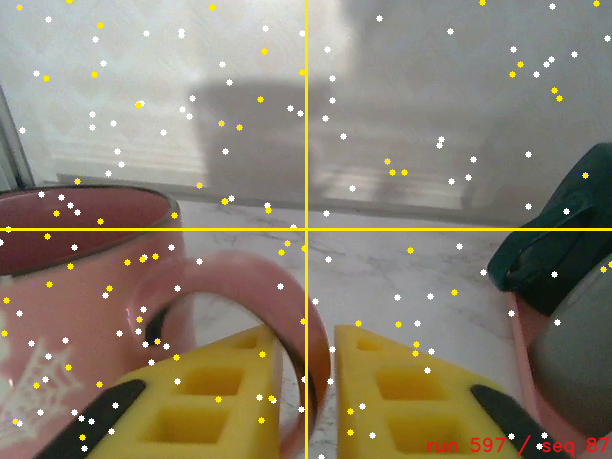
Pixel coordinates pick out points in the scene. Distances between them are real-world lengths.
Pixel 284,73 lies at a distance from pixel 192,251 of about 166 mm.
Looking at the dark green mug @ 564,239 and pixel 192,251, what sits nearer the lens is the dark green mug @ 564,239.
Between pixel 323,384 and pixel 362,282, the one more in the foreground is pixel 323,384.
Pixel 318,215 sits 342 mm from the camera.
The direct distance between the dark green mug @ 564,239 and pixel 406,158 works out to 157 mm.
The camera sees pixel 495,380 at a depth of 216 mm.
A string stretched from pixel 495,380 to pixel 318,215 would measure 188 mm.
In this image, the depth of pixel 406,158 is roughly 360 mm.
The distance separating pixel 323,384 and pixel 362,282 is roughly 198 mm.
